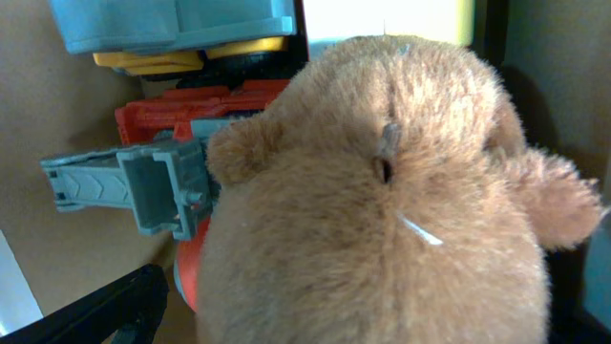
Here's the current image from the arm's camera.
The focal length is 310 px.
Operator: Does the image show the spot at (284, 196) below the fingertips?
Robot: No.
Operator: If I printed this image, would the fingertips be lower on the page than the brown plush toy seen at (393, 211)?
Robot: Yes.
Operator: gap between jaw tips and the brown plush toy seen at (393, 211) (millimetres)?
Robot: Approx. 51 millimetres.
